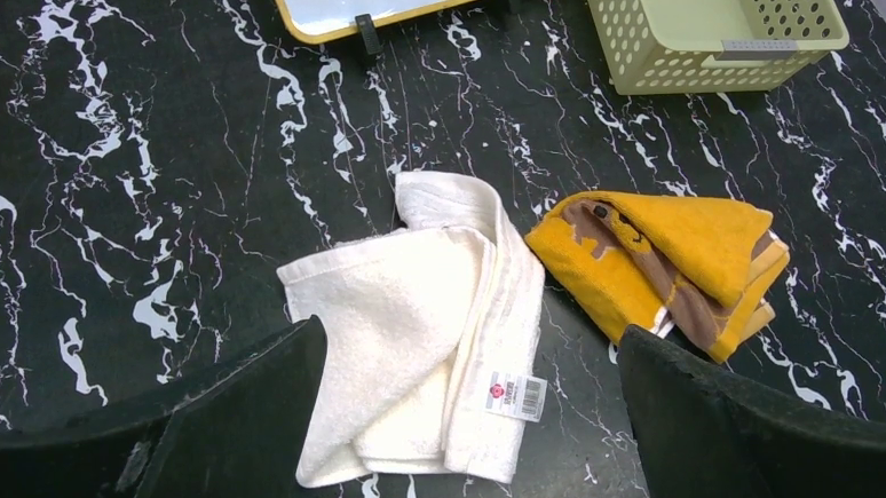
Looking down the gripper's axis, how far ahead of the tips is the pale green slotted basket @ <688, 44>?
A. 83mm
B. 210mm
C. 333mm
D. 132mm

C. 333mm

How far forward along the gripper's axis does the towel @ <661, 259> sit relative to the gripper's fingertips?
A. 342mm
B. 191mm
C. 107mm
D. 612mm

B. 191mm

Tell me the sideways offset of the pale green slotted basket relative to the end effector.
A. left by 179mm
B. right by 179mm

B. right by 179mm

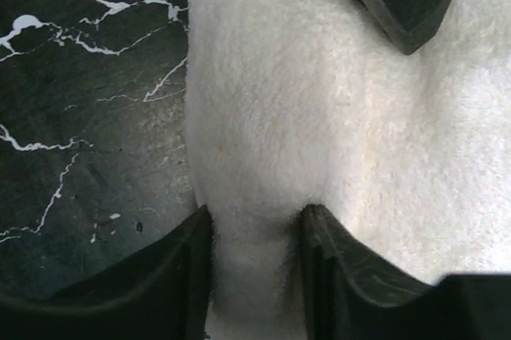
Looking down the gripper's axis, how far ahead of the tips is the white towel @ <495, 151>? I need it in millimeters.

11mm.

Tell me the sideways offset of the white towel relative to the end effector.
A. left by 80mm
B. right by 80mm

B. right by 80mm

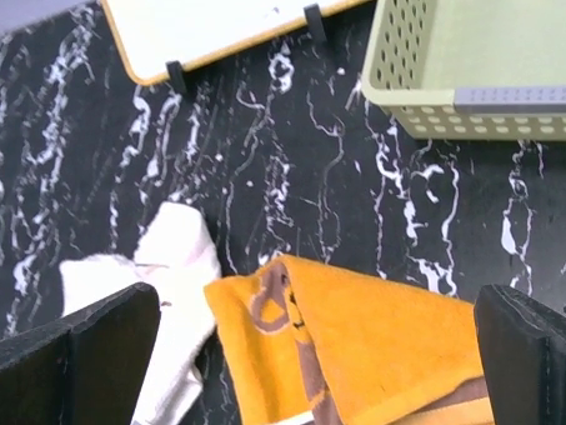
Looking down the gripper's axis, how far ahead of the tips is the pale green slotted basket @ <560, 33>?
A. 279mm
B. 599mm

A. 279mm

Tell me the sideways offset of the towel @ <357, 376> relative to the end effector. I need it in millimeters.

Right by 17mm.

